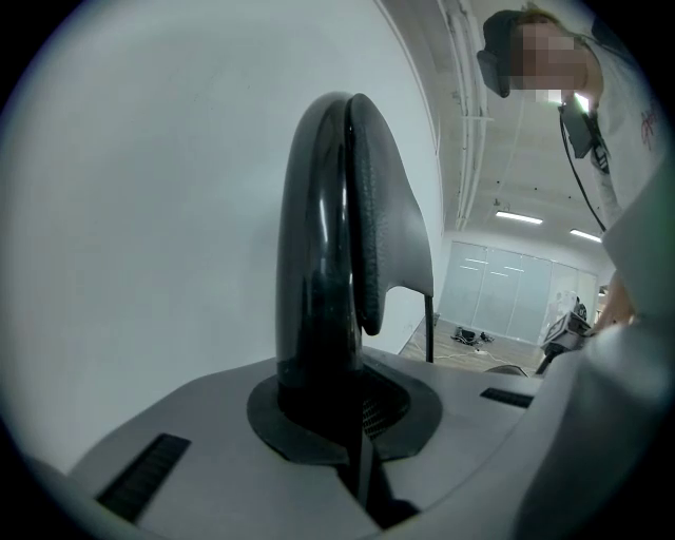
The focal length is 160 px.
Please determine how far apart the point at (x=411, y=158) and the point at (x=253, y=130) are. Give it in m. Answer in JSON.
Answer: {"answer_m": 0.76}
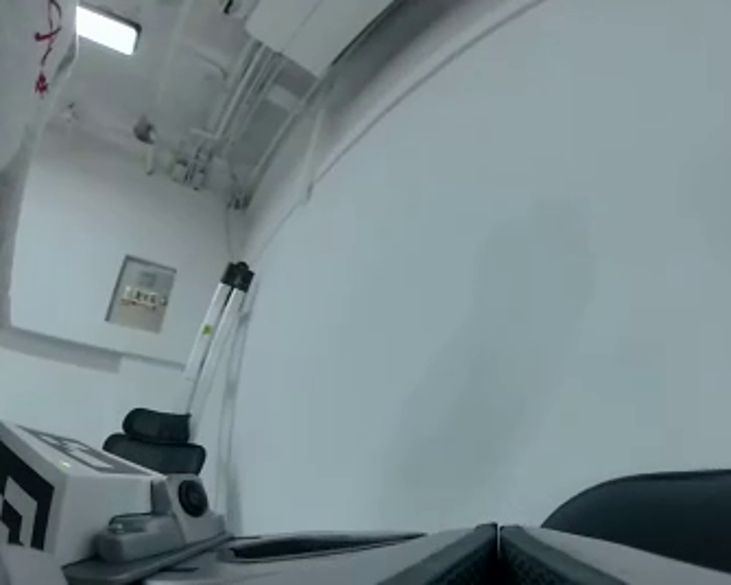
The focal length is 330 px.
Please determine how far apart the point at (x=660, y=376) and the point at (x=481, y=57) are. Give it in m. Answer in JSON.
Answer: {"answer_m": 0.96}
